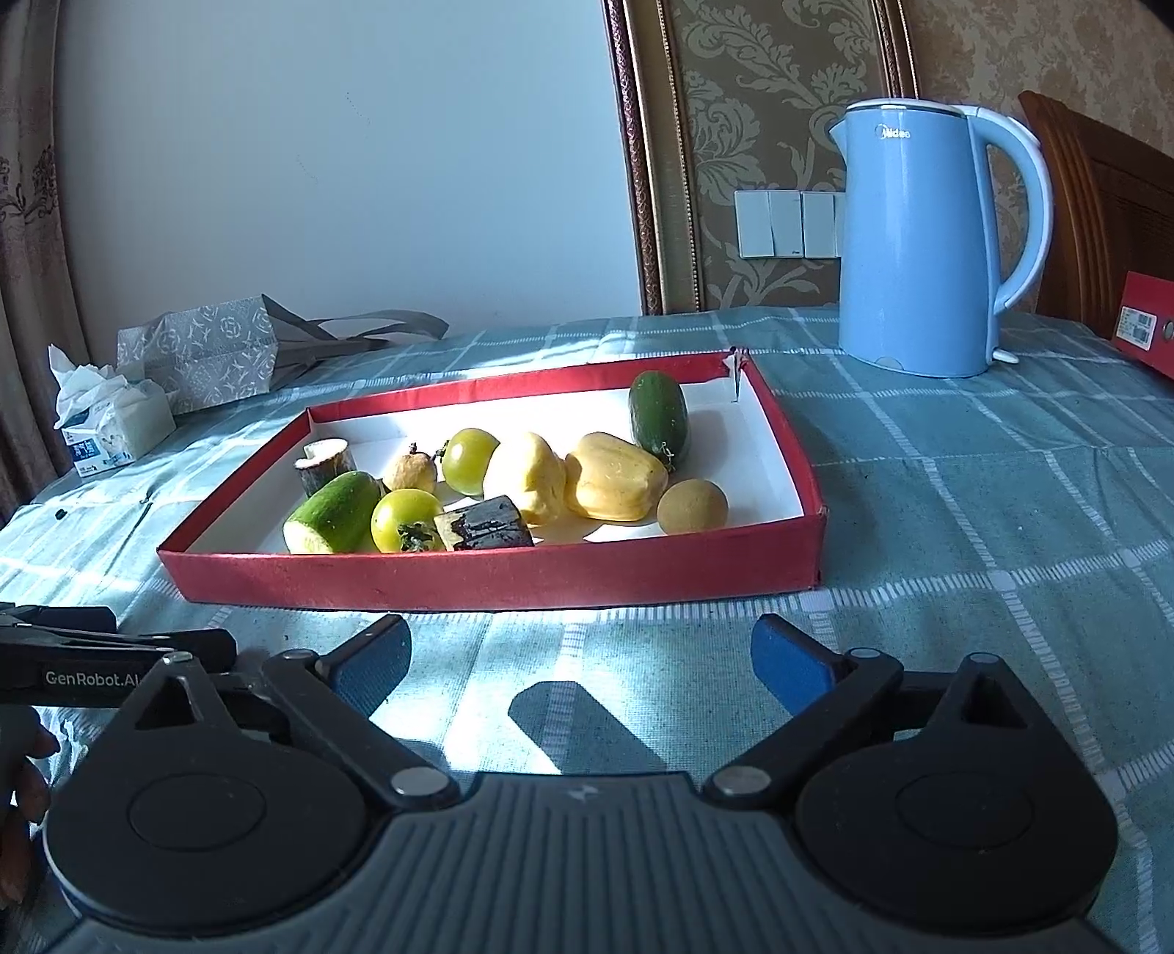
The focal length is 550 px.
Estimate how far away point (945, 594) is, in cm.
18.1
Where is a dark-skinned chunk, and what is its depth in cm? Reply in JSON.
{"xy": [485, 525], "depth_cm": 20.7}
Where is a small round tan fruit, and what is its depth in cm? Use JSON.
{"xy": [692, 505], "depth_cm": 22.2}
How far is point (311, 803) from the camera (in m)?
0.048
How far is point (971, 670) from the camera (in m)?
0.073
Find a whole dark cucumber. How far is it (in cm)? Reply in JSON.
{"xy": [659, 419], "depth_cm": 27.8}
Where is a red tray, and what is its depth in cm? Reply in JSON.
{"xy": [485, 577], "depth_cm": 19.9}
